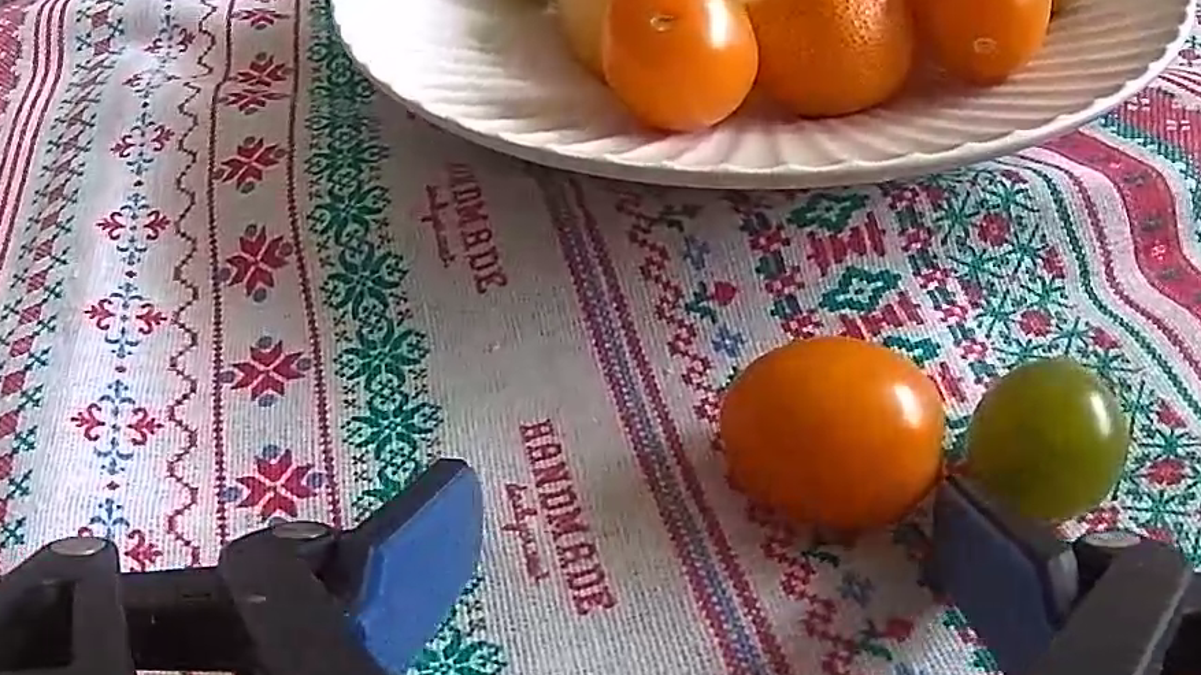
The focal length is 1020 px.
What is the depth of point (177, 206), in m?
0.215
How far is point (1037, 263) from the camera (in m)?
0.201
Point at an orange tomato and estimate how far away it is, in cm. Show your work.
Location: (678, 56)
Opposite edges: (601, 49), (757, 49)
Apparent size = 757 - 601 = 156 px
Physical size ≈ 3.0 cm
Distance = focal length · physical size / apparent size = 1020 · 3.0 / 156 = 19.6 cm
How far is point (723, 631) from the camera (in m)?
0.146
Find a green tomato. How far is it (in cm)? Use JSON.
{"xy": [1051, 427], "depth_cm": 15.2}
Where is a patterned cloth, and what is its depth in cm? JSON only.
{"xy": [115, 260], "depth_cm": 20.1}
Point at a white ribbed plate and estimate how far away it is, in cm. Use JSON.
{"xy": [427, 19], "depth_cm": 23.2}
